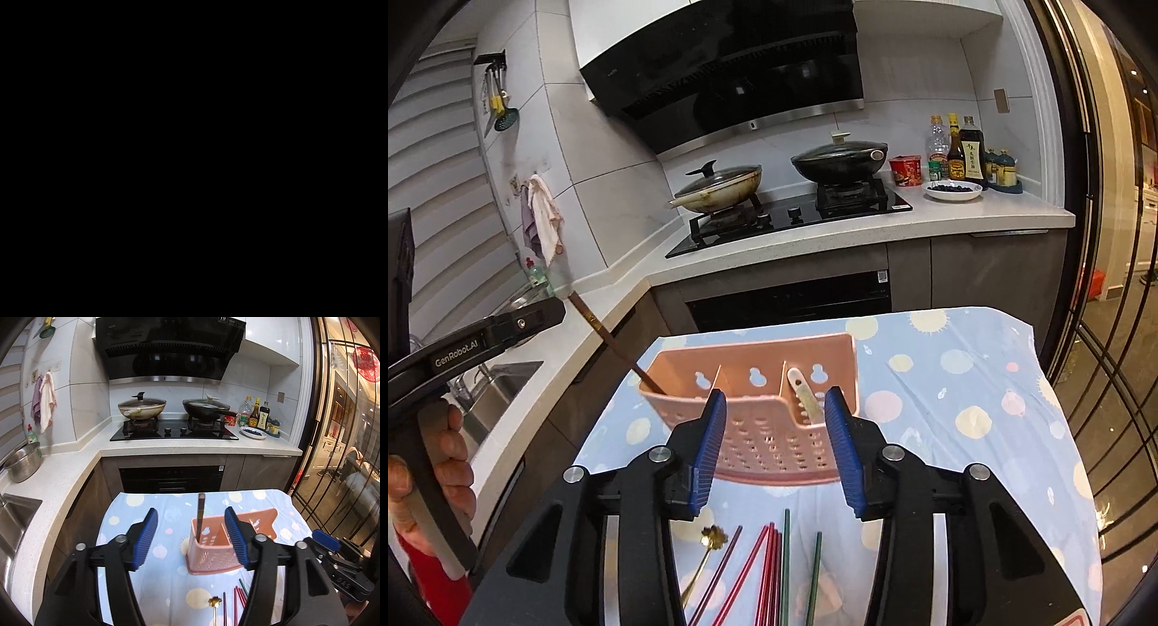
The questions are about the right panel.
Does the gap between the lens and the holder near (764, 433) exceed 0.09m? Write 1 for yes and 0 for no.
1
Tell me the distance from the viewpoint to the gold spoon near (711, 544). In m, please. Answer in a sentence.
The camera is separated from the gold spoon near (711, 544) by 0.234m.
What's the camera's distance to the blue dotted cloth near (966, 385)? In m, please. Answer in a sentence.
Seen from the camera, the blue dotted cloth near (966, 385) lies at a depth of 0.313m.
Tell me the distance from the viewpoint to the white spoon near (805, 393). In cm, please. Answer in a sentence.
The range from the camera to the white spoon near (805, 393) is 26.6cm.
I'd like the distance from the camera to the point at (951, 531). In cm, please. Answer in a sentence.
Looking through the camera, the point at (951, 531) is about 5.8cm away.
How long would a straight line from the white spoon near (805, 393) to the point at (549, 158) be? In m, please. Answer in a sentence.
The vector from the white spoon near (805, 393) to the point at (549, 158) has a length of 0.996m.
